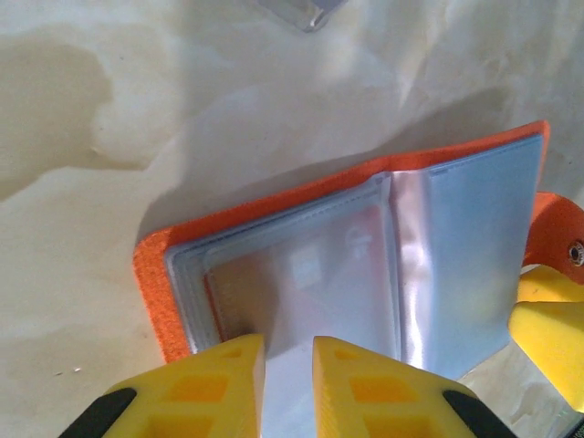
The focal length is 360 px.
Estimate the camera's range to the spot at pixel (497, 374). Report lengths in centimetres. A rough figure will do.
Maybe 20 centimetres.
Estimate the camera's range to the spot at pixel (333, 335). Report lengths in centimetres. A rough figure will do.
Maybe 11 centimetres.
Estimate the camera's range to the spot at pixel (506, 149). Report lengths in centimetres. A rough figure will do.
Maybe 12 centimetres.
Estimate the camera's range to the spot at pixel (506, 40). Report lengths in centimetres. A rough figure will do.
Maybe 14 centimetres.
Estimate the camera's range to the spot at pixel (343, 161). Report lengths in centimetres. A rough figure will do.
Maybe 11 centimetres.
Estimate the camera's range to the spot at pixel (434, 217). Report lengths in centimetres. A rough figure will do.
Maybe 11 centimetres.
